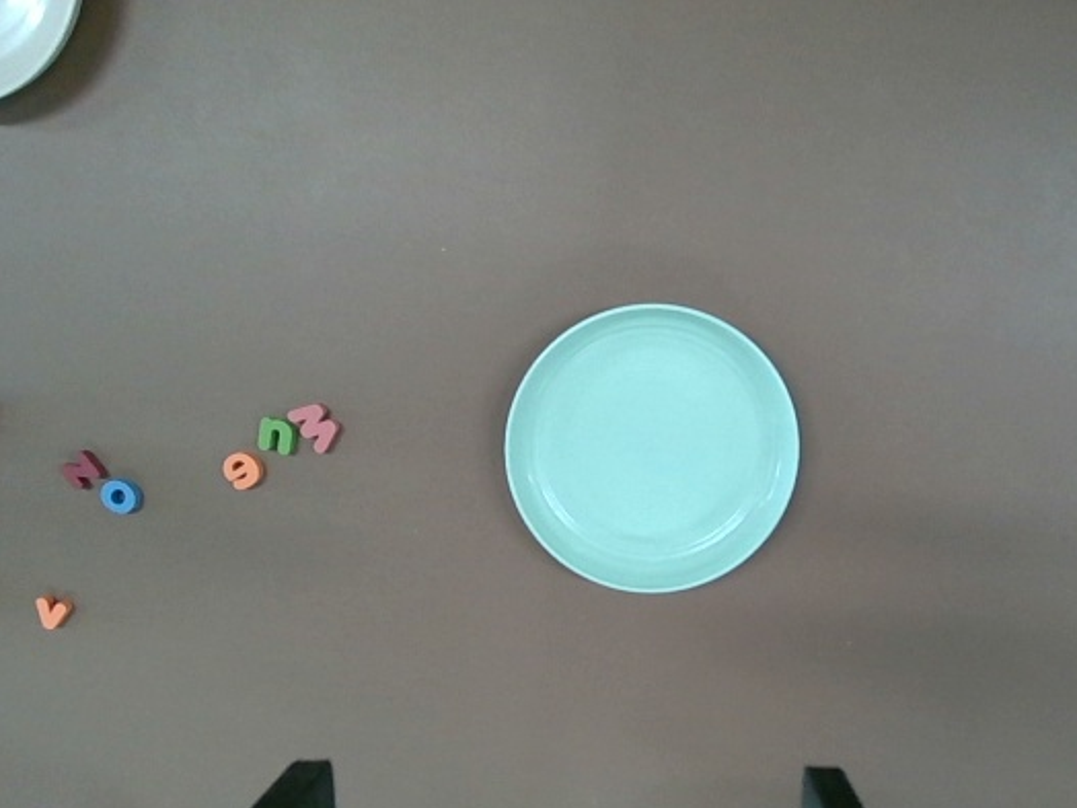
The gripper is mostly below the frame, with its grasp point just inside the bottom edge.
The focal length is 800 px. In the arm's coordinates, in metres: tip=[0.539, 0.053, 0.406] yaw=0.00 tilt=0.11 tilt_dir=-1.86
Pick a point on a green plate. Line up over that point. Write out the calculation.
Green plate: pixel (652, 449)
Where the gripper would land: (625, 452)
Gap right in the image ~ 0.019 m
Gap up in the image ~ 0.002 m
Image right, in the arm's axes = (cos(yaw), sin(yaw)) = (cos(0.00), sin(0.00)) = (1.000, 0.000)
Image up, in the arm's axes = (-sin(yaw), cos(yaw)) = (0.000, 1.000)
Move = gap right * image right + gap up * image up = 0.019 * (1.000, 0.000) + 0.002 * (0.000, 1.000) = (0.019, 0.002) m
Goal = tip + move = (0.539, 0.053) + (0.019, 0.002) = (0.558, 0.055) m
Distance to move = sqrt(0.019**2 + 0.002**2) = 0.019 m
Lined up to begin with (within 0.02 m)? 0.019 < 0.02, so yes
